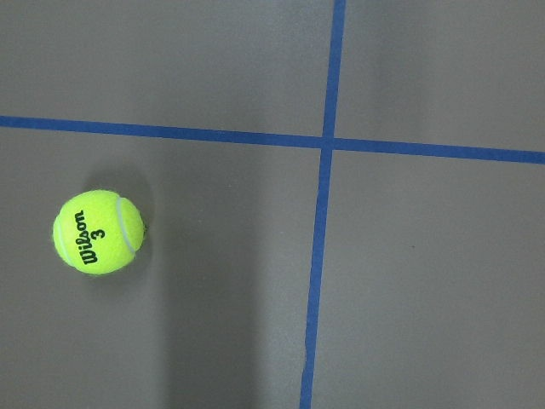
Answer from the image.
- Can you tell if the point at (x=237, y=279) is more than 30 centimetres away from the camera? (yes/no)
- yes
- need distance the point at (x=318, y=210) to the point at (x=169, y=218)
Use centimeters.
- about 13.5 centimetres
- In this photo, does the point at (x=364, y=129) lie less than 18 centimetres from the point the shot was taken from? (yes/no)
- no
